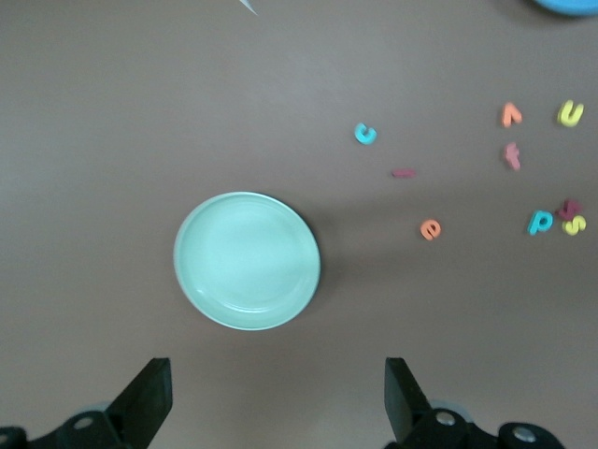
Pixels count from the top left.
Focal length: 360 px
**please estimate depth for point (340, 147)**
Estimated at 47.1 cm.

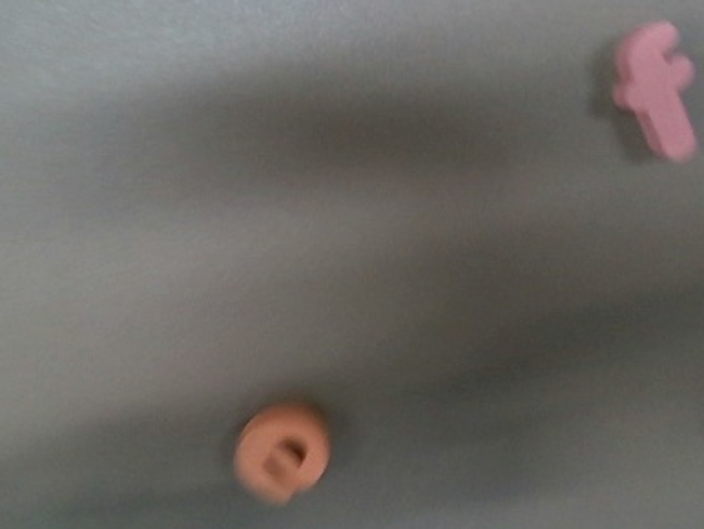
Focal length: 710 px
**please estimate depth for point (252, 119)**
Estimated at 17.3 cm.

